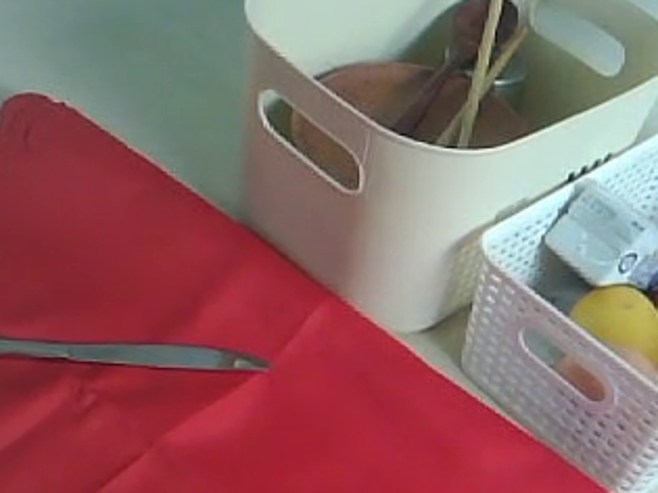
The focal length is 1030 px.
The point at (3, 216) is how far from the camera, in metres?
0.604
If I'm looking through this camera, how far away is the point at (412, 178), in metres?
0.499
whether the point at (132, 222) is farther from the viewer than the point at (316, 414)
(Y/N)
Y.
